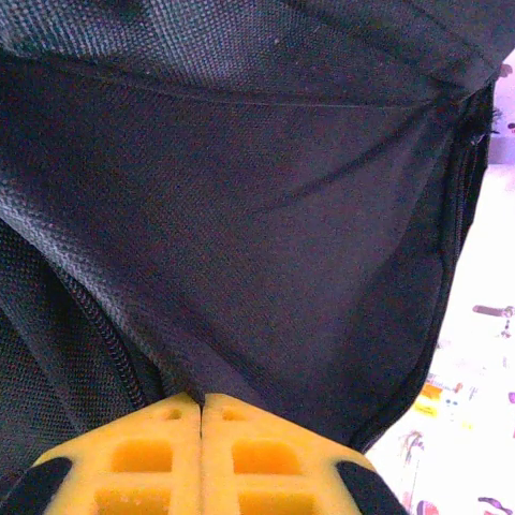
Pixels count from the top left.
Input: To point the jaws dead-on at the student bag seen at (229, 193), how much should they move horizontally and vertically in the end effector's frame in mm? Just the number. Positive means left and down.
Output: (-9, -19)
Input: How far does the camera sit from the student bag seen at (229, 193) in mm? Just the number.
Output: 149
